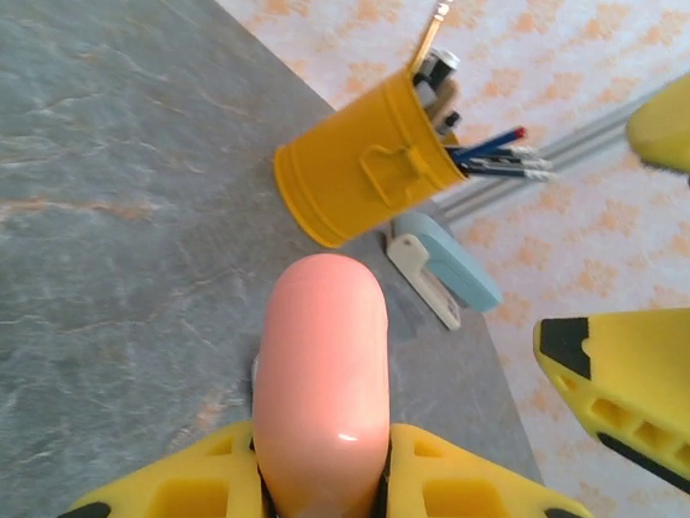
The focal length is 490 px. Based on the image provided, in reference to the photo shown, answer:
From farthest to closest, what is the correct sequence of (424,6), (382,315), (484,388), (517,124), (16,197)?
(517,124)
(484,388)
(424,6)
(16,197)
(382,315)

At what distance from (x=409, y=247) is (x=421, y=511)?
420 mm

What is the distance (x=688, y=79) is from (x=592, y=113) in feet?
2.340

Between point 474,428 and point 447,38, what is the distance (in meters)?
0.418

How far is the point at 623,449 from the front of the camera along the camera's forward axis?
15.7 cm

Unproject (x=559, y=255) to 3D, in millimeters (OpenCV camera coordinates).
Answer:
(325, -5, 754)

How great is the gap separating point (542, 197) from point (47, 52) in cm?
72.8

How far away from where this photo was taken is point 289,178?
35.1cm

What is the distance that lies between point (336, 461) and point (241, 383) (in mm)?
184

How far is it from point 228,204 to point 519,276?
23.46 inches

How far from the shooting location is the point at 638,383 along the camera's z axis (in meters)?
0.147

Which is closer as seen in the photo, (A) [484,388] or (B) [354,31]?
(B) [354,31]

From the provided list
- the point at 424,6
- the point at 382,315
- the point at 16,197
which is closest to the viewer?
the point at 382,315

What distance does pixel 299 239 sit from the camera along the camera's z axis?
350 millimetres

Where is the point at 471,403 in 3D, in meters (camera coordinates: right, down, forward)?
(0.133, 0.152, 0.512)

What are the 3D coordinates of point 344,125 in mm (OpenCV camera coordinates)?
(-1, -91, 335)

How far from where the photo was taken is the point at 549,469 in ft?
2.217

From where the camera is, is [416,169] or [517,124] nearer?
[416,169]

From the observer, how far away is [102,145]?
0.225 meters

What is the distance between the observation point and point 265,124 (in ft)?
1.255

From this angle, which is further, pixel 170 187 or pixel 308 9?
pixel 308 9

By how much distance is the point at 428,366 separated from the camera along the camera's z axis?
0.455 m

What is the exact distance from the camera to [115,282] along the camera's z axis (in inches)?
7.79
